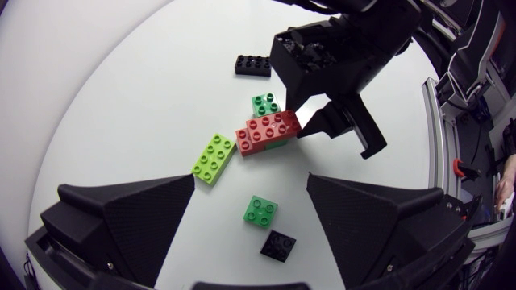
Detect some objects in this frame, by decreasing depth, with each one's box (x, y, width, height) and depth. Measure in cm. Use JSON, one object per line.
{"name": "black toy brick", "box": [235, 55, 36, 22], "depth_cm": 29.7}
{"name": "green toy brick", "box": [252, 93, 29, 25], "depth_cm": 25.0}
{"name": "lime green toy brick", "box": [191, 134, 44, 51], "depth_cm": 22.7}
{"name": "red toy brick", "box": [235, 128, 30, 28], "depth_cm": 22.6}
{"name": "red toy brick", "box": [246, 110, 55, 37], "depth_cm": 21.9}
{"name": "lime green toy brick", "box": [243, 196, 35, 32], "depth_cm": 19.5}
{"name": "black toy brick", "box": [260, 230, 36, 33], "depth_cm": 17.5}

